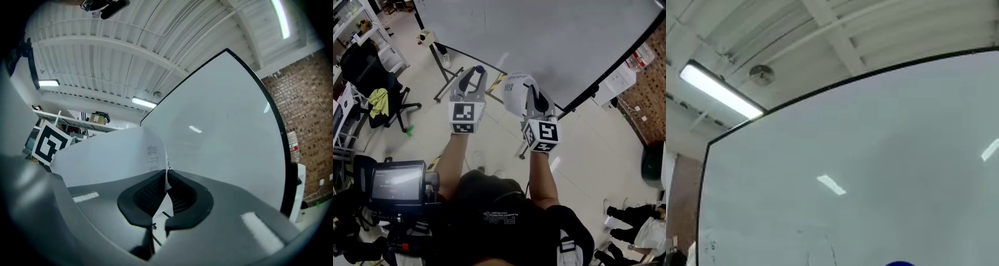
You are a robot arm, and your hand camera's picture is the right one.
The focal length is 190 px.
Question: Is the spot at pixel (883,262) at a shallower depth than the spot at pixel (753,104)?
A: No
B: Yes
Answer: B

Question: The spot at pixel (912,20) and the spot at pixel (980,202): which of them is farther from the lens?
A: the spot at pixel (980,202)
B: the spot at pixel (912,20)
Answer: B

Question: Is the spot at pixel (918,217) nearer to the camera than the spot at pixel (795,152), or the other way round?
A: the spot at pixel (795,152)
B: the spot at pixel (918,217)
Answer: B

Question: Please tell me the depth of the spot at pixel (836,139) as seen from the camera.
A: 0.50m
B: 0.26m
C: 0.96m
D: 0.14m
Answer: A

